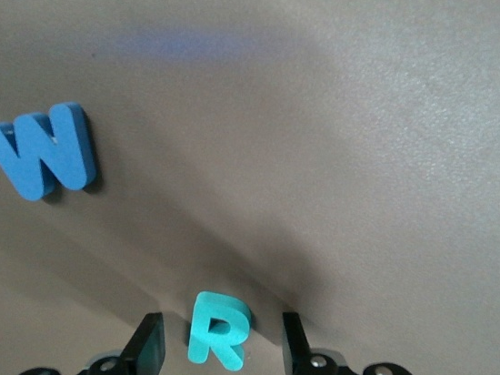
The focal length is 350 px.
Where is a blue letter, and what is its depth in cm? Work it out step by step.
Location: (36, 146)
Edge pixels: (1, 167), (89, 140)
Size in pixels = √((89 − 1)² + (167 − 140)²) = 92 px
Actual size ≈ 3.7 cm
Depth = focal length × actual size / size in pixels = 350 × 3.7 / 92 = 14.1 cm
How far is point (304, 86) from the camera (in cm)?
12.1
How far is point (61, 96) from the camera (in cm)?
13.0
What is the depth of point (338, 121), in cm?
12.3
